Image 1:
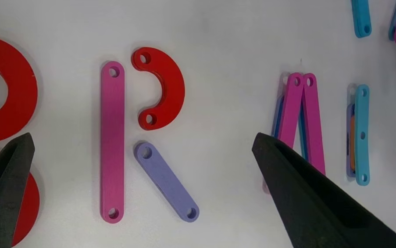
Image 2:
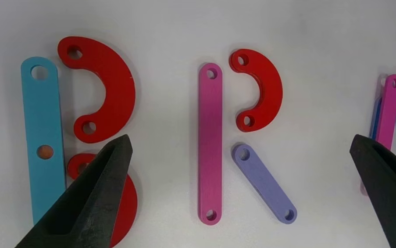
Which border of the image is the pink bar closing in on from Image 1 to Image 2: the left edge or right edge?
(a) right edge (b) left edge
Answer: a
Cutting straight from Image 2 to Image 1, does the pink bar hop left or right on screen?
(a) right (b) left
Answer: b
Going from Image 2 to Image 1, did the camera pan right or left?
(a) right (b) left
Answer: a
